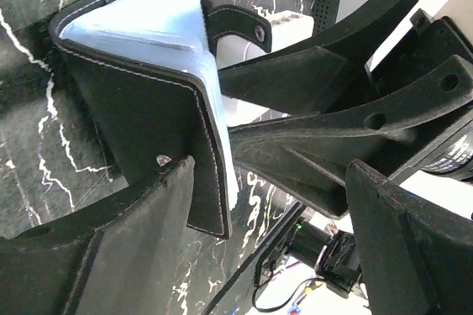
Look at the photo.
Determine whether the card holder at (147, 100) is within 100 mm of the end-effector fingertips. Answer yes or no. Yes.
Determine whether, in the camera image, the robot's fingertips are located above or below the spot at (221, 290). Above.
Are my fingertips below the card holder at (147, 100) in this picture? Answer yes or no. Yes.
